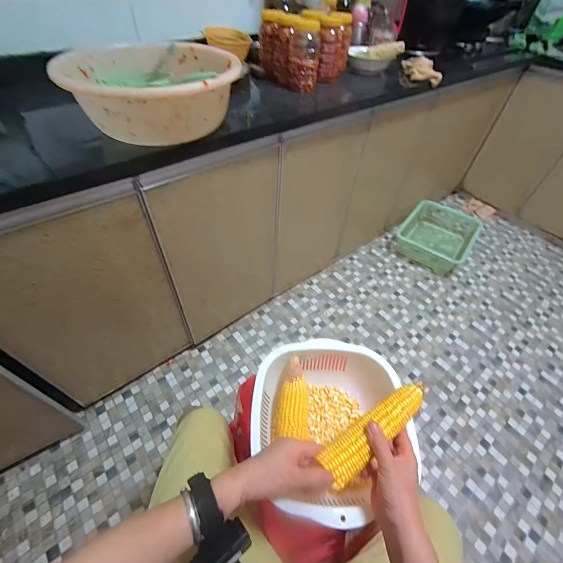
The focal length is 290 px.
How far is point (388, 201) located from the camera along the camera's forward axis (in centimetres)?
140.5

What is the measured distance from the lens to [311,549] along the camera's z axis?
0.657m

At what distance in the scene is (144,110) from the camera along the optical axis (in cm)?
50.2

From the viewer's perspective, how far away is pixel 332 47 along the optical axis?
33.57 inches

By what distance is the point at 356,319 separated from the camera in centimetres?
128.6

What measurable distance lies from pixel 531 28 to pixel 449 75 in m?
0.557

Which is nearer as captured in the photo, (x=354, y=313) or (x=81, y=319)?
(x=81, y=319)

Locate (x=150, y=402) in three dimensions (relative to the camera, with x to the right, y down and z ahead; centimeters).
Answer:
(-46.3, 42.8, 102.7)

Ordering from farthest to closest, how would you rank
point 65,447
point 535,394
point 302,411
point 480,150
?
point 480,150
point 535,394
point 65,447
point 302,411

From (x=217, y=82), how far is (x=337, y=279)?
1053 mm

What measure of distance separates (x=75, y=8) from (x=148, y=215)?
58.7cm

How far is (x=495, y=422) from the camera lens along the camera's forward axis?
40.47 inches

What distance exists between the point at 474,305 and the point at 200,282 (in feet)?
4.062

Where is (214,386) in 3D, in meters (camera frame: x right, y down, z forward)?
(-0.247, 0.388, 1.073)

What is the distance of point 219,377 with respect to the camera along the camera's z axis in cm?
109.8

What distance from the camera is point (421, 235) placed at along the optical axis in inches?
64.80

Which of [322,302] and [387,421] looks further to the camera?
[322,302]

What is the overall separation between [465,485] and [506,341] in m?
0.640

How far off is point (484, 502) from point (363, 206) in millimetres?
1097

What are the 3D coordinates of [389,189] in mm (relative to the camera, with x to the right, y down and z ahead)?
(497, -423, 1335)

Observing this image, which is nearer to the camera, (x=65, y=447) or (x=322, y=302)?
(x=65, y=447)

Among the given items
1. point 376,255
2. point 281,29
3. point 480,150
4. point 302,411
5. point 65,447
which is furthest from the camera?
point 480,150

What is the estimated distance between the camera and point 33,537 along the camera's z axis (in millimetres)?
777
